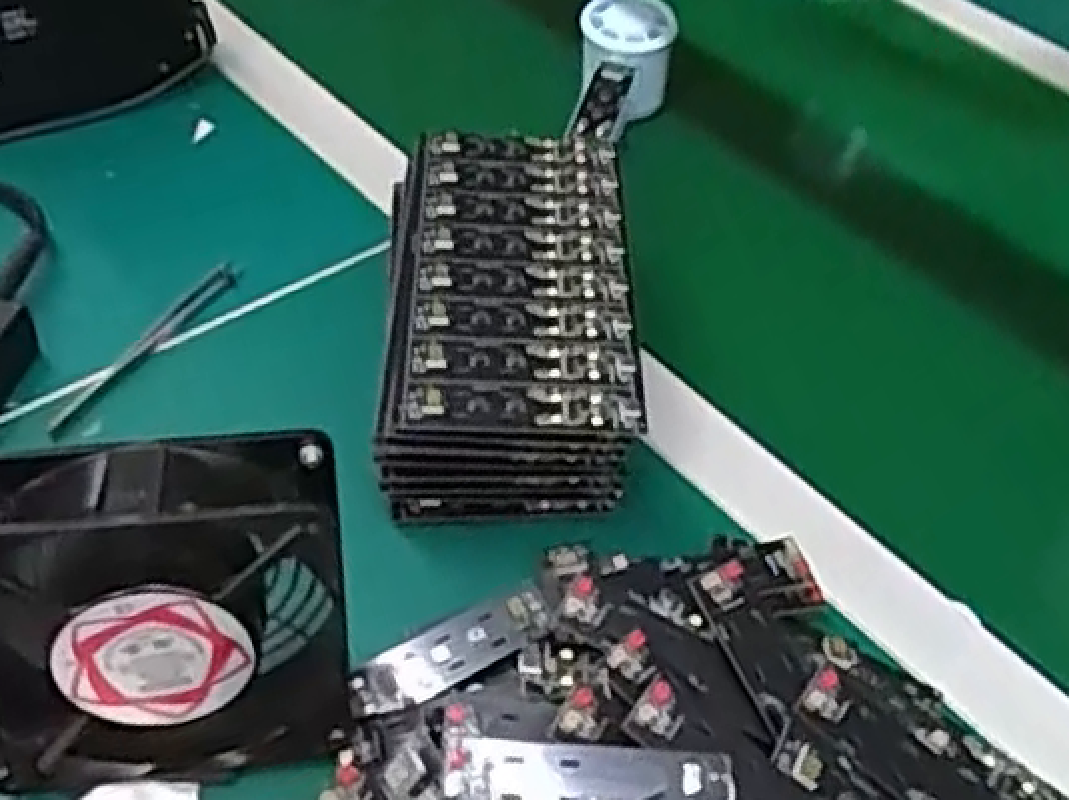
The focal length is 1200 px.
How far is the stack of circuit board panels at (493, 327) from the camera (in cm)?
55.2
